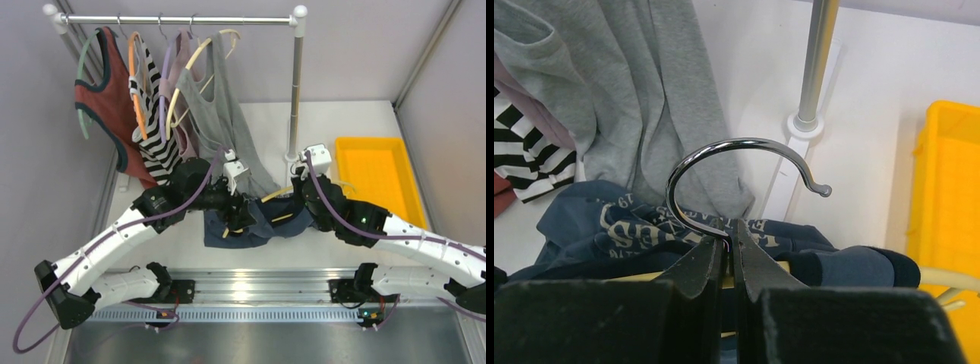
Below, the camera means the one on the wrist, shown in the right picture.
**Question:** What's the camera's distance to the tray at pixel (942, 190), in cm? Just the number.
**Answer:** 42.0

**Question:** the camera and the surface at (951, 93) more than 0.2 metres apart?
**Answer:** yes

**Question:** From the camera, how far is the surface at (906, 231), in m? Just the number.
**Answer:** 0.403

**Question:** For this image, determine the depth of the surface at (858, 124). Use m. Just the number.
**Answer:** 0.470

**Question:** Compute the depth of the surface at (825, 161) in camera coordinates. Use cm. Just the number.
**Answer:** 44.8

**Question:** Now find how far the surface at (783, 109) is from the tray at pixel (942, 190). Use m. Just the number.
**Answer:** 0.262

